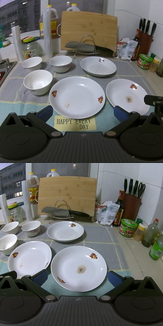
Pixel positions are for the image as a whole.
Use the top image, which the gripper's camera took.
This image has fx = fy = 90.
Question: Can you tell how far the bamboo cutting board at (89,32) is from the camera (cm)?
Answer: Around 51cm

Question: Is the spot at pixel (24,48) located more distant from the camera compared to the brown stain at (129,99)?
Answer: Yes

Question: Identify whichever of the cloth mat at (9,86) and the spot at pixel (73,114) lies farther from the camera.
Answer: The cloth mat at (9,86)

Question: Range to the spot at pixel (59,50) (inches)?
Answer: Around 24in

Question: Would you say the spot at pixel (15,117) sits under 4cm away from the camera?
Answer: No

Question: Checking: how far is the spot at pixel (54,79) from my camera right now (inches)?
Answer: Around 16in

